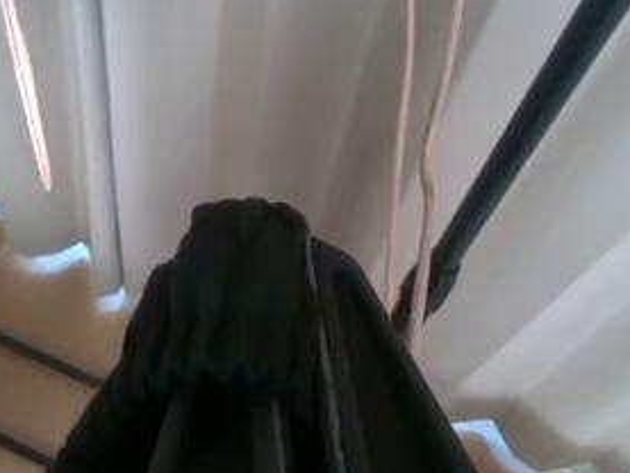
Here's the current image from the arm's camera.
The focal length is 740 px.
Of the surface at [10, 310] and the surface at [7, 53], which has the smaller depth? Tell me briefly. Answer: The surface at [7, 53], it seems.
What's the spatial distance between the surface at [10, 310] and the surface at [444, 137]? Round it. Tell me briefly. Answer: Close to 87 cm.
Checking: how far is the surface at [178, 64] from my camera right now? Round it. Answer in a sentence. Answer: That's 90 cm.
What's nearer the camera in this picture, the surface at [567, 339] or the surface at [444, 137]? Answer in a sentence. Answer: I'd say the surface at [444, 137].
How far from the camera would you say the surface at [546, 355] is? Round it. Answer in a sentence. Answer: It's 110 cm away.
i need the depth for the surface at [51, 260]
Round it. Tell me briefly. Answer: About 137 cm.
